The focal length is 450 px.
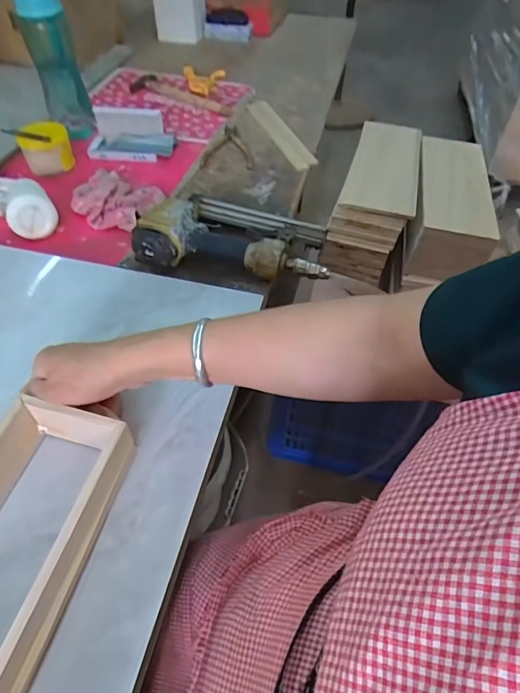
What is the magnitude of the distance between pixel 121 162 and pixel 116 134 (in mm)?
85

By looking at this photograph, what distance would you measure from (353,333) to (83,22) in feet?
3.650

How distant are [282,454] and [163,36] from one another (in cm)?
120.5

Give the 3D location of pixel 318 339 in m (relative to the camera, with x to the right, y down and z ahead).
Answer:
(0.044, -0.005, 0.335)

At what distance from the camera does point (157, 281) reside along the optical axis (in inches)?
22.48

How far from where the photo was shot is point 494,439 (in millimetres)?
186

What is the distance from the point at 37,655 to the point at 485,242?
0.656 metres

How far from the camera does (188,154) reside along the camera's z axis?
0.843 metres

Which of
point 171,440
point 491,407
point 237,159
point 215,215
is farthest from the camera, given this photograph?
point 237,159

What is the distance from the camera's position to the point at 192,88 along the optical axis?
971mm

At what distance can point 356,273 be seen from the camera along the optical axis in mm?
696

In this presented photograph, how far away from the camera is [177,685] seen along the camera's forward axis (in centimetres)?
41.4

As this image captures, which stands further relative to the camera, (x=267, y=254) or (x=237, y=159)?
(x=237, y=159)

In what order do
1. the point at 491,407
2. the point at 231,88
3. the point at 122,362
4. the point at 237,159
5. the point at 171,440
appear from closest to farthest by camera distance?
the point at 491,407 → the point at 122,362 → the point at 171,440 → the point at 237,159 → the point at 231,88

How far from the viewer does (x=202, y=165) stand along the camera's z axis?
0.791m

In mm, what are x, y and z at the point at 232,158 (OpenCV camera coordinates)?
(-50, -340, 808)

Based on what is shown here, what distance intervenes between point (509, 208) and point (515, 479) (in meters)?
2.141

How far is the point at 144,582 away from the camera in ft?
1.181

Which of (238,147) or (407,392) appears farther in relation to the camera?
(238,147)

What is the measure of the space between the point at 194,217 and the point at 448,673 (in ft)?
1.919

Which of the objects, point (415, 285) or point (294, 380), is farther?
point (415, 285)

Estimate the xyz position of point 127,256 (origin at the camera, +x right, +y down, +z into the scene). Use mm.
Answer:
(-189, -128, 636)

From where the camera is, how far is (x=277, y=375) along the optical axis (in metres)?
0.356
